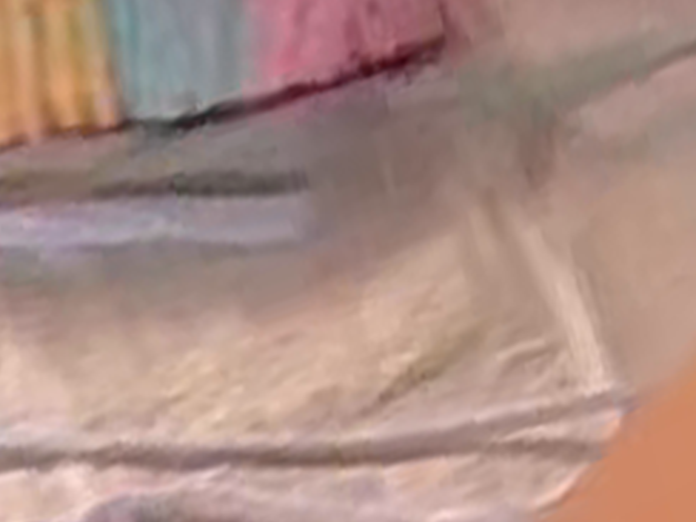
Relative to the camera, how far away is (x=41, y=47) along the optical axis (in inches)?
35.60

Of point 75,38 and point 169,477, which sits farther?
point 75,38

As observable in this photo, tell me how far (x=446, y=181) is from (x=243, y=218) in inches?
3.39

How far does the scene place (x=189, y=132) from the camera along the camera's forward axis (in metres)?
0.934

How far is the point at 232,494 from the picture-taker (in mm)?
776

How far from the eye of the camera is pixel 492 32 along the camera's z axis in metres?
0.986

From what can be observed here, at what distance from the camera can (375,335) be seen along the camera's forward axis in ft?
2.737

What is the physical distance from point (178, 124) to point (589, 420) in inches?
9.58

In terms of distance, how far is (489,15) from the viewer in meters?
0.986

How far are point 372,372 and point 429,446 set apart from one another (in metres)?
0.042

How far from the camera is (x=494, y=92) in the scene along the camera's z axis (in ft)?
3.132

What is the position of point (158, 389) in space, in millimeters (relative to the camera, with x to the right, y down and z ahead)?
(-72, 48, 833)

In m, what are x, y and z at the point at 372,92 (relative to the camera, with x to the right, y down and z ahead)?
(0.011, -0.074, 0.957)

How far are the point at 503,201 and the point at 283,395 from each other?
0.143 m

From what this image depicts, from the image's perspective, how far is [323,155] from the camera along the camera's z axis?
0.927 meters

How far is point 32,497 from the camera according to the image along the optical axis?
2.584ft

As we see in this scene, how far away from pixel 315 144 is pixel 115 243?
96 mm

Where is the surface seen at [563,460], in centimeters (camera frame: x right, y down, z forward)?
(7.7, 7.1, 77.9)

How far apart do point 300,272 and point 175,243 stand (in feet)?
0.191
